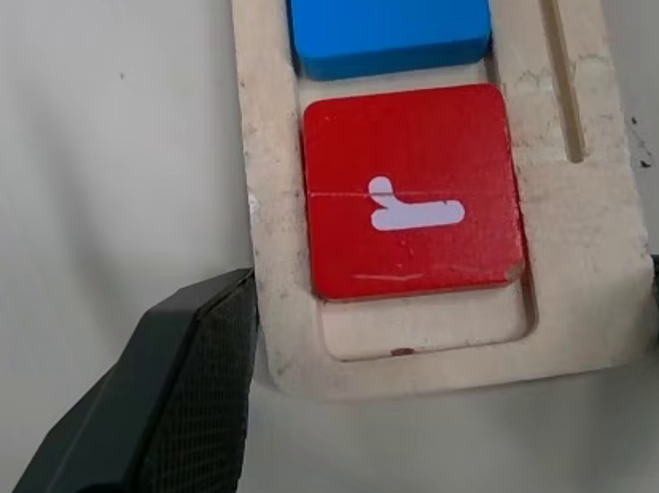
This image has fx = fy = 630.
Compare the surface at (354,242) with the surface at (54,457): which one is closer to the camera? the surface at (54,457)
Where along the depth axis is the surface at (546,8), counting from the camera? about 0.100 m
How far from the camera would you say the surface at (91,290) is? about 0.113 m
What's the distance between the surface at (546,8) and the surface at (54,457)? about 0.094 m
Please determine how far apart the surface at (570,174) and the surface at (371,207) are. about 0.031 m
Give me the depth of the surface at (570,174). about 0.094 m
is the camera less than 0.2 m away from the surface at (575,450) yes
